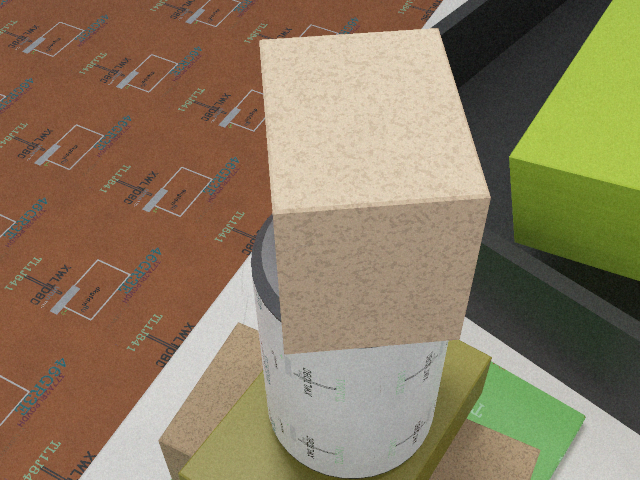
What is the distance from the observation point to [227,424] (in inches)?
14.37

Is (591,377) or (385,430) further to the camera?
(591,377)

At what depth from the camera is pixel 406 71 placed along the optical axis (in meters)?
0.242

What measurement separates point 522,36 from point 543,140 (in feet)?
0.920

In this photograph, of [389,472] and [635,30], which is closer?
[389,472]

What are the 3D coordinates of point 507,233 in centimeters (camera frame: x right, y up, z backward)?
(13.0, 0.5, -57.2)

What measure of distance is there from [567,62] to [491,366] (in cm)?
31.7

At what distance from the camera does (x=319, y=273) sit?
0.228 metres

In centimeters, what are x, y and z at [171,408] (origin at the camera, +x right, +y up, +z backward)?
(-8.9, -10.1, -49.1)

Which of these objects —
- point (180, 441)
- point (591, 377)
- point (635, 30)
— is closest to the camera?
point (180, 441)

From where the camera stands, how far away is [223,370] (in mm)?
423

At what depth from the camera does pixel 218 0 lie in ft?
6.544

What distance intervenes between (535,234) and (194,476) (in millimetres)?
262

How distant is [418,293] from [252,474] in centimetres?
15.0

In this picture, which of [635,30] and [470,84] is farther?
[470,84]

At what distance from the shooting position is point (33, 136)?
1.692 m

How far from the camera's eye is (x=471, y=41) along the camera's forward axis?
25.37 inches

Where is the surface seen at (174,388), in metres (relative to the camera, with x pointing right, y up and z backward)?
(-0.088, -0.090, -0.500)

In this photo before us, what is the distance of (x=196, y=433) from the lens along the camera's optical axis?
401 millimetres

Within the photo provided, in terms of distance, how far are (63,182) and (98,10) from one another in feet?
1.877

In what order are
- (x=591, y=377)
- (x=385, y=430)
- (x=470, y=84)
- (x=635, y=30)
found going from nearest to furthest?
(x=385, y=430)
(x=591, y=377)
(x=635, y=30)
(x=470, y=84)

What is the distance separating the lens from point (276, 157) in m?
0.220

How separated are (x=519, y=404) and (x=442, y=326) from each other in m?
0.248
